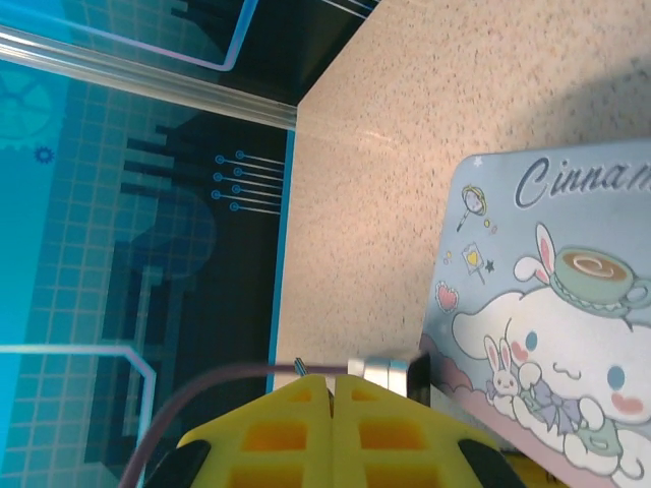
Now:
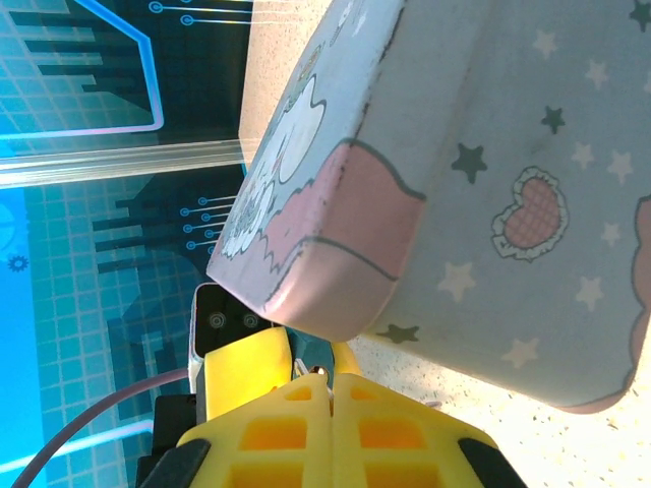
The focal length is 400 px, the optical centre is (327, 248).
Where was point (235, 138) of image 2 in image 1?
[292, 105]
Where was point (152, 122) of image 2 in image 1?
[221, 63]
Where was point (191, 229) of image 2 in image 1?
[221, 179]
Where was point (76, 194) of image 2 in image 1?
[120, 104]
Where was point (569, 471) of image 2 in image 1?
out of view
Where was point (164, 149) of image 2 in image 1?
[220, 91]
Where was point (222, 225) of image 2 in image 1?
[250, 184]
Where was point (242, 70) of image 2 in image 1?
[331, 52]
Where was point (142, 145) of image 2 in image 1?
[201, 79]
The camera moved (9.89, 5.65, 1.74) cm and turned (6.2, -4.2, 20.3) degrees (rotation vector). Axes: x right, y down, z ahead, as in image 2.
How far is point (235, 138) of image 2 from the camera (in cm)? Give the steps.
Same point in image 1: (292, 105)
Lens distortion: small
With the camera's turn undone = (292, 105) rotated by (-6.2, 4.2, -20.3) degrees = (283, 167)
Shift in x = 283 − 235 = 48 px
Pixels from centre = 283 − 327 = -44 px
Depth = (focal length × move right − pixels from centre × move ahead) / shift = (400 × 9.89 − (-44) × 1.74) / 48 = (3956 − (-76.56)) / 48 = 4032.56 / 48 = 84.0 cm
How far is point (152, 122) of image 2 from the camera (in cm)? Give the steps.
Same point in image 1: (221, 63)
Lens distortion: small
With the camera's turn undone = (221, 63) rotated by (-6.2, 4.2, -20.3) degrees = (208, 155)
Shift in x = 208 − 152 = 56 px
Pixels from centre = 208 − 327 = -119 px
Depth = (focal length × move right − pixels from centre × move ahead) / shift = (400 × 9.89 − (-119) × 1.74) / 56 = (3956 − (-207.06)) / 56 = 4163.06 / 56 = 74.3 cm
